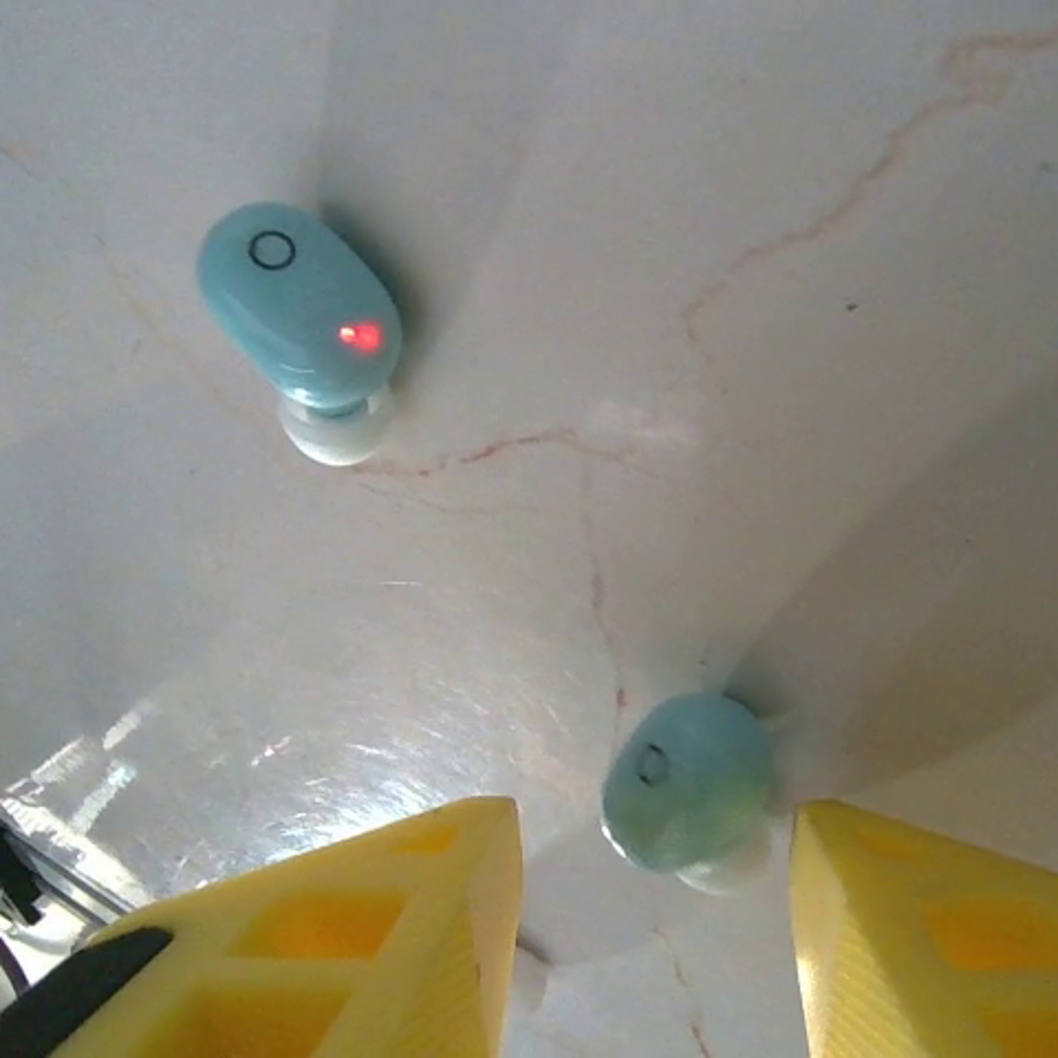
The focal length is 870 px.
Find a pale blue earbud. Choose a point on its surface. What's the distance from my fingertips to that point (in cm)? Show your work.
Where the fingertips would meet: at (656, 839), depth ≈ 9.4 cm
Pale blue earbud: at (691, 781), depth ≈ 9.0 cm
Ahead = object depth − fingertip depth = 9.0 − 9.4 = -0.4 cm
Right of the fingertips ≈ 0.4 cm
Down from the fingertips ≈ -0.8 cm
Total distance = √(ahead² + right² + down²) = √((-0.4)² + 0.4² + (-0.8)²) = 1.0 cm
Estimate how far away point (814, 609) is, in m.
0.09
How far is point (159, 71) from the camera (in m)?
0.09
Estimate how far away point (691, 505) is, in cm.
8.6
